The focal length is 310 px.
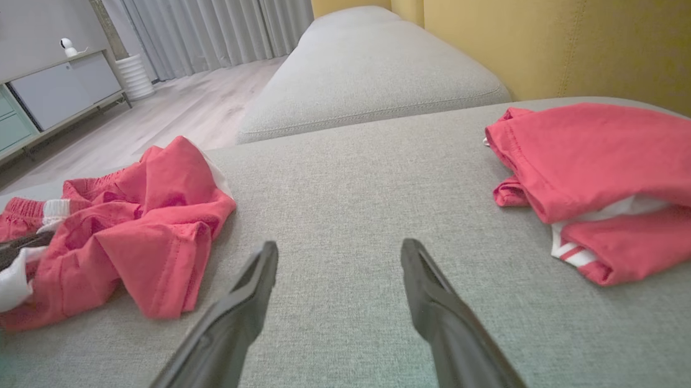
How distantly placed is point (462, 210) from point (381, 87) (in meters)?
0.44

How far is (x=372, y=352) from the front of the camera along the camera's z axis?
0.15m

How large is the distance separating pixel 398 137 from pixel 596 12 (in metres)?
0.36

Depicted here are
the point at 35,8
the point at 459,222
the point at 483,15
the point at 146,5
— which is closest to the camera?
the point at 459,222

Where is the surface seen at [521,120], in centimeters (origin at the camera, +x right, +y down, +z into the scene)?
(14.4, -5.9, 26.0)

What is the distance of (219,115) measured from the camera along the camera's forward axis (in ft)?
6.53

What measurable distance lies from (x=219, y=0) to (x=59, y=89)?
73.19 inches

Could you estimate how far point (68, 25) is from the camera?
245.6cm

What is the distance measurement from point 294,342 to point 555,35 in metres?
0.59

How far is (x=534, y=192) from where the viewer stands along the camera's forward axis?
19.7 cm

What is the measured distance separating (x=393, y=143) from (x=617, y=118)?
187mm

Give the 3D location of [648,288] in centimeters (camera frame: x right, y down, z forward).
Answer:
(16.2, 5.0, 15.8)

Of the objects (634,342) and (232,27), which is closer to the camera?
(634,342)

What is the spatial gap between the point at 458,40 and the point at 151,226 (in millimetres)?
986

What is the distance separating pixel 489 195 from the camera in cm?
23.5

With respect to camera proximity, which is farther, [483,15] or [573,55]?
[483,15]

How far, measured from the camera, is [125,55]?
9.598ft

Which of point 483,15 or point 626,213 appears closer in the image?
point 626,213

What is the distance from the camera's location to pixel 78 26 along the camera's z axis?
8.407 ft

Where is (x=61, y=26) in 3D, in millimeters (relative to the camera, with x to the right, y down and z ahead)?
(-2273, -1355, 2405)

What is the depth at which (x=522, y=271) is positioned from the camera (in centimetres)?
17.8

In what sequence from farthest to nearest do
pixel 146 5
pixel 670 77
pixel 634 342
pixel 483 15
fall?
pixel 146 5 > pixel 483 15 > pixel 670 77 > pixel 634 342

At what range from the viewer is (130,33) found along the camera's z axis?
317.1 centimetres
